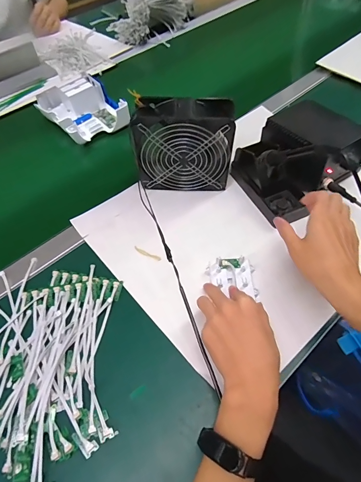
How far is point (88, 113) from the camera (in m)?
0.65
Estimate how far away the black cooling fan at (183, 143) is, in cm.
51.6
